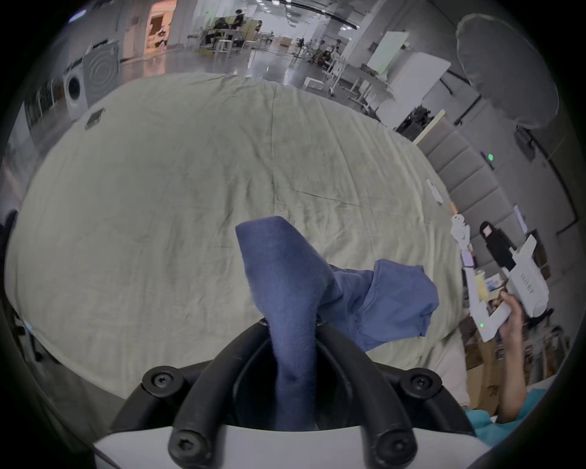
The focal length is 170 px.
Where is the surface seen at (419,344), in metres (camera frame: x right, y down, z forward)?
(0.286, 0.248, 0.272)

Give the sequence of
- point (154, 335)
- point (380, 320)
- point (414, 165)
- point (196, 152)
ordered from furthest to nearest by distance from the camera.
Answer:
point (414, 165) → point (196, 152) → point (380, 320) → point (154, 335)

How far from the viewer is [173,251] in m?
0.21

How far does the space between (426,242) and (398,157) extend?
0.46 meters

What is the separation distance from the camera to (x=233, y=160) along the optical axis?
324 mm

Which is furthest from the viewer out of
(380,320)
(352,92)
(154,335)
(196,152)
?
(352,92)

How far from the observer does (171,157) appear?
0.28 metres

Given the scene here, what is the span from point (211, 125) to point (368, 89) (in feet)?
14.38

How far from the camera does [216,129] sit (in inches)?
13.92

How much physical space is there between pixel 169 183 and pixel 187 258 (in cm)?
15.2

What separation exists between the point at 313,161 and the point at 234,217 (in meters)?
0.25

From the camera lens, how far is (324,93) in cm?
237.6

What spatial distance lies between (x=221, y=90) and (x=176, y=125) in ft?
1.00

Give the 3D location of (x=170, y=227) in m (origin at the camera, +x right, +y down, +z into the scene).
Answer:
(-0.189, -0.011, 0.225)

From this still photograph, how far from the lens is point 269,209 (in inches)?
11.78

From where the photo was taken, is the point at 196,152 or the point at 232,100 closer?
the point at 196,152

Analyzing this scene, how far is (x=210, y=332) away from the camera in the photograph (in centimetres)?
18.5

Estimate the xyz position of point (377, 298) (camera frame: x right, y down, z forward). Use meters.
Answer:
(0.122, 0.092, 0.223)

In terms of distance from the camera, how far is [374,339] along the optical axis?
217 mm

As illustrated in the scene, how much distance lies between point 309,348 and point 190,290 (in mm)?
194

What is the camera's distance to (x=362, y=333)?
0.694 ft

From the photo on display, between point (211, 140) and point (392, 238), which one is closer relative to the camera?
point (211, 140)

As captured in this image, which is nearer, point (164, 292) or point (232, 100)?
point (164, 292)
